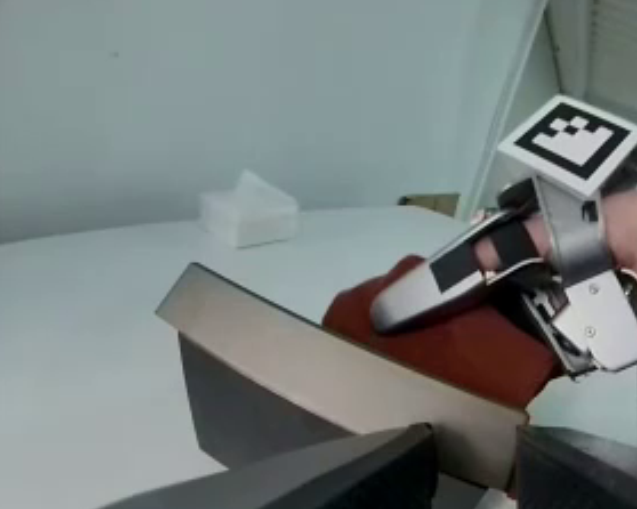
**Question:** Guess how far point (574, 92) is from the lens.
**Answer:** Roughly 352.9 centimeters

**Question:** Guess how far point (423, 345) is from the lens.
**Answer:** Roughly 18.5 centimeters

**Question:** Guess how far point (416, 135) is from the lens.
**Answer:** Roughly 108.2 centimeters

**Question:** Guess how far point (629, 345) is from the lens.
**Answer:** Roughly 10.6 centimeters

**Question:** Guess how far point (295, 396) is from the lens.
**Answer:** Roughly 12.0 centimeters

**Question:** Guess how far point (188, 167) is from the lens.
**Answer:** Roughly 57.1 centimeters

